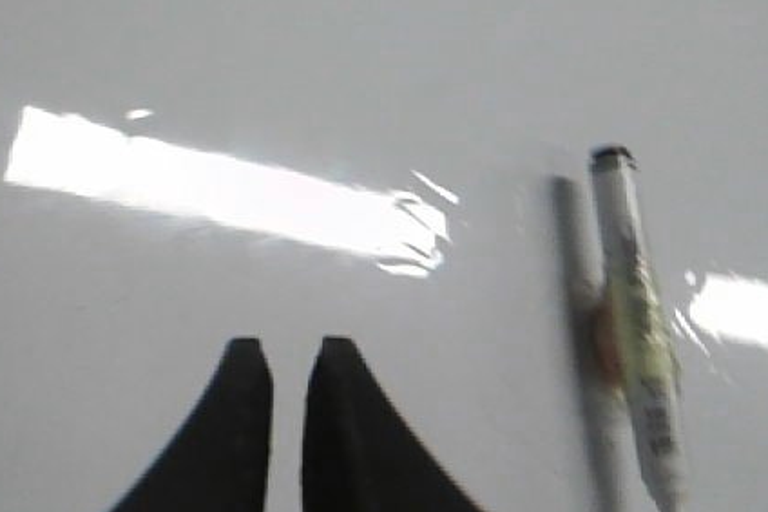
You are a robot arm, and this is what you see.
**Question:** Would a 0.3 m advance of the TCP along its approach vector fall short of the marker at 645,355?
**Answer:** nope

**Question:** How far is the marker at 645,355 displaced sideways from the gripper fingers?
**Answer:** 0.113 m right

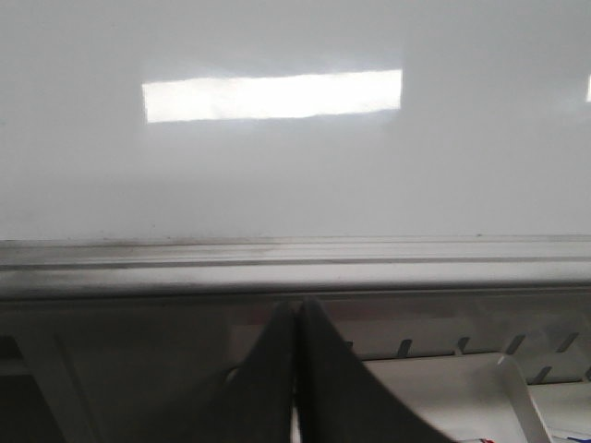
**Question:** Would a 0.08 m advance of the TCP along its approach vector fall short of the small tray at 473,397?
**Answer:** yep

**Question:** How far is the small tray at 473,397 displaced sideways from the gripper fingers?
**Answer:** 0.124 m right

